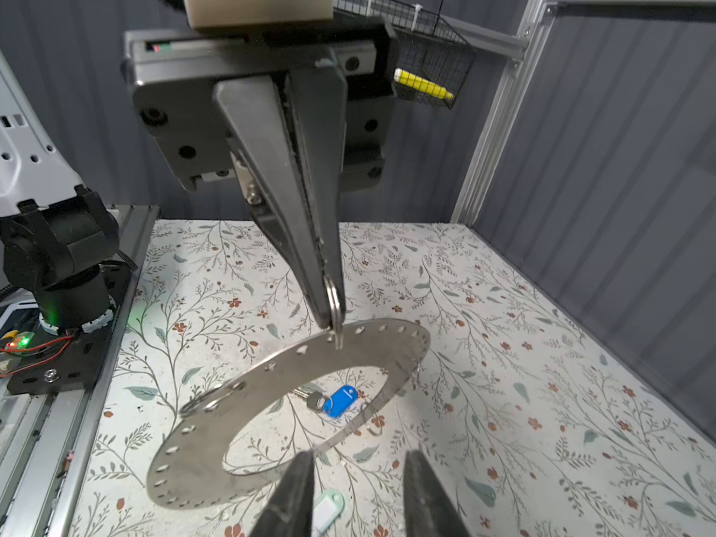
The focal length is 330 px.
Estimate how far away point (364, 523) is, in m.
0.286
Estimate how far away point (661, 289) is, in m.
0.509
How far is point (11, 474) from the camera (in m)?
0.268
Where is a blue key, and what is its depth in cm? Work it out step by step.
Pixel: (344, 397)
Edges: (327, 414), (353, 388)
Size in pixels = √((353 - 327)² + (414 - 388)²) = 37 px
Real size ≈ 4.2 cm
Depth = focal length × real size / size in pixels = 330 × 4.2 / 37 = 37.5 cm
